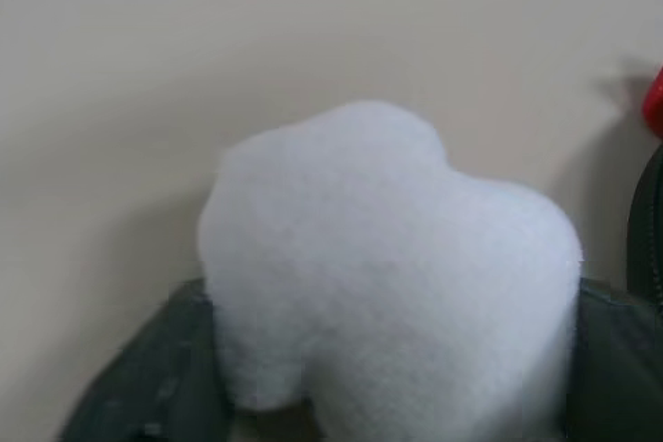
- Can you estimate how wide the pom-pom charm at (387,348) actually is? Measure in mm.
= 43
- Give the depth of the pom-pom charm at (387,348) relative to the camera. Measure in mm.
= 75
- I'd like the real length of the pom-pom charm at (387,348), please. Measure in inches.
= 2.5
